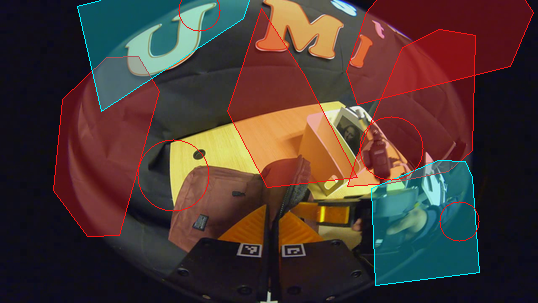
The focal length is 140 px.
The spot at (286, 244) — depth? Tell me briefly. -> Roughly 73 mm from the viewpoint.
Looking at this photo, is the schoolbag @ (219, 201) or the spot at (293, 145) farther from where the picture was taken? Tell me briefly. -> The spot at (293, 145).
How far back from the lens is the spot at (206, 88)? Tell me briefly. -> Depth: 395 mm.
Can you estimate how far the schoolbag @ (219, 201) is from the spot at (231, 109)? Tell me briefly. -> approx 438 mm
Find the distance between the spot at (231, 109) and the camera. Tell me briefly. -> Roughly 558 mm from the viewpoint.
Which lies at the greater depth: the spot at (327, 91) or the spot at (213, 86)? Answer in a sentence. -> It's the spot at (327, 91).
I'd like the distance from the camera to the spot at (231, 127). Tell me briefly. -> About 641 mm.
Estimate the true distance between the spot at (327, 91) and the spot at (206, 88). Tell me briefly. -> About 636 mm, straight-line.
